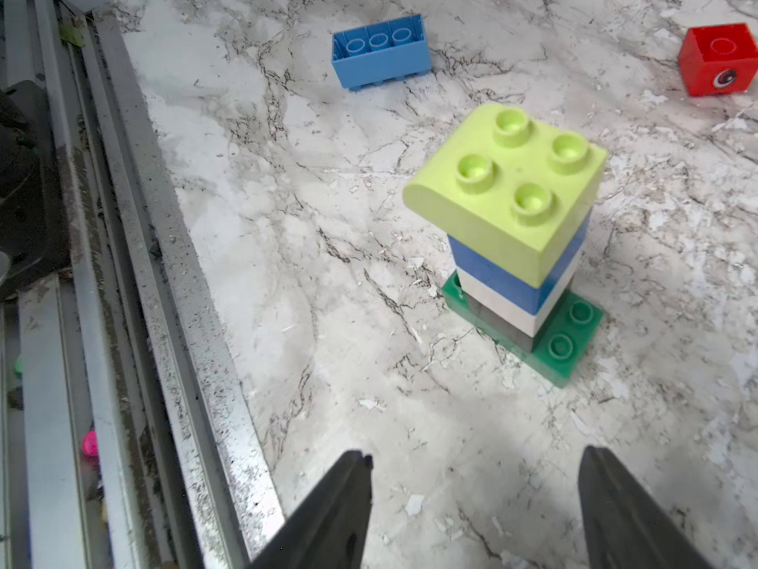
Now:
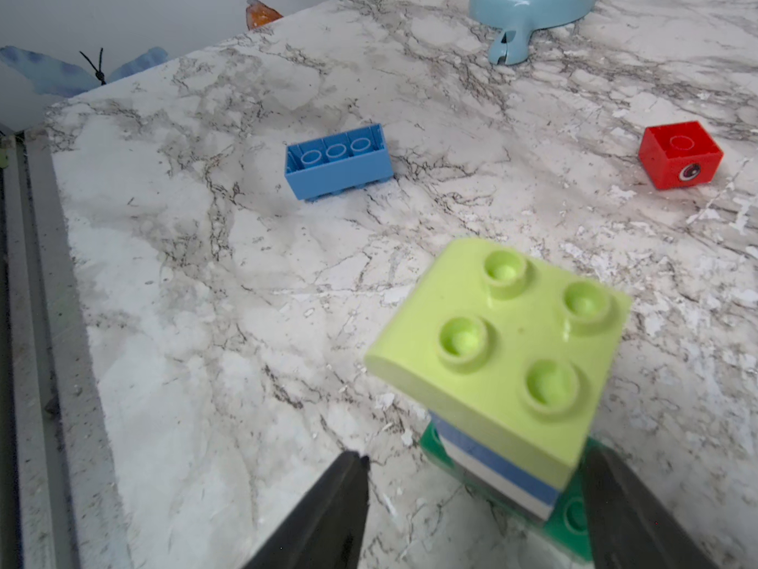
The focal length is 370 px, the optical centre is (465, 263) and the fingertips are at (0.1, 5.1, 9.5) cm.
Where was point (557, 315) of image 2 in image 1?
[547, 159]
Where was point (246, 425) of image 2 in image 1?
[306, 271]
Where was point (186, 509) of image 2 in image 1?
[264, 324]
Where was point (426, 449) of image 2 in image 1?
[446, 295]
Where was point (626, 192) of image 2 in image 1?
[657, 97]
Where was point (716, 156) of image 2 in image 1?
[755, 61]
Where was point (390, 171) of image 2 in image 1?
[428, 65]
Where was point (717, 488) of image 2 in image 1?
[682, 350]
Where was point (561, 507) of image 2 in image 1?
[546, 337]
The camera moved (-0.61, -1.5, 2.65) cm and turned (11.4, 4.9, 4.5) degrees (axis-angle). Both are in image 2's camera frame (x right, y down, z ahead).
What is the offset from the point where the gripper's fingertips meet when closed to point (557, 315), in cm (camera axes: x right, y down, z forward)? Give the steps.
In image 1: (547, 159)
Lens distortion: small, but non-square pixels can throw off triangulation
Depth: about 6.7 cm
Right of the camera = (x - centre x) * depth / focal length = (557 - 465) * 6.7 / 370 = 1.7 cm
Down from the camera = (y - centre y) * depth / focal length = (315 - 263) * 6.7 / 370 = 0.9 cm
From the fingertips = (right, down, depth) - fingertips = (1.7, 0.9, 6.7) - (0.1, 5.1, 9.5) = (1.6, -4.2, -2.8) cm
Between the fingers? no
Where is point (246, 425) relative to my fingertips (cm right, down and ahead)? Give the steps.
In image 1: (306, 271)
Lens distortion: small, but non-square pixels can throw off triangulation
Depth: about 16.0 cm
Right of the camera: about -9.5 cm
Down from the camera: about 6.5 cm
From the fingertips = (right, down, depth) - fingertips = (-9.5, 6.5, 16.0) - (0.1, 5.1, 9.5) = (-9.6, 1.4, 6.5) cm
Between the fingers? no
